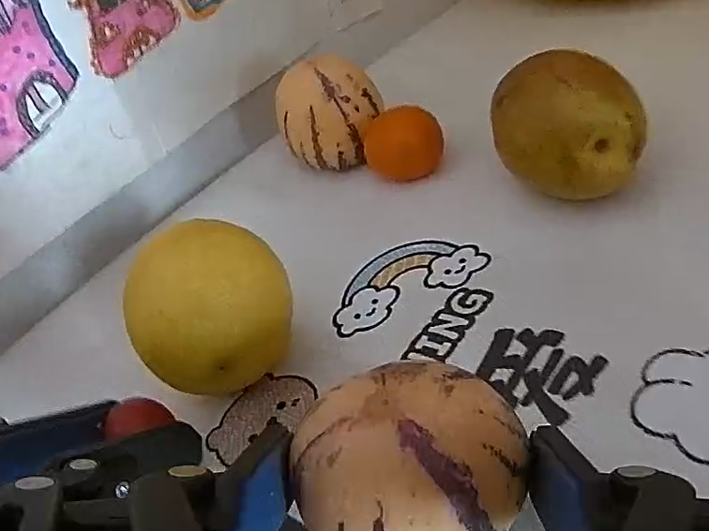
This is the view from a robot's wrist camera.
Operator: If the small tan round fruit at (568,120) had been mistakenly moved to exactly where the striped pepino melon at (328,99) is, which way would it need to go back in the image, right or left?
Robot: Right
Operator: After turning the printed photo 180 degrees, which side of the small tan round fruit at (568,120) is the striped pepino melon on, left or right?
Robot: Right
